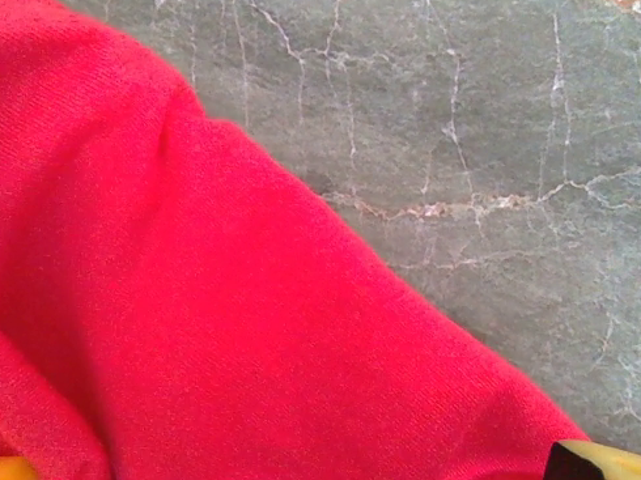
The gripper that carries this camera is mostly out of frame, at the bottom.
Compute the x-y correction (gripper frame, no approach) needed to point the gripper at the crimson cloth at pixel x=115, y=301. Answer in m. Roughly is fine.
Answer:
Left 0.03 m and up 0.03 m.
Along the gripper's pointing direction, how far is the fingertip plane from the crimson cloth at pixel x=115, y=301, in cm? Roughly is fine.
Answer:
1 cm.
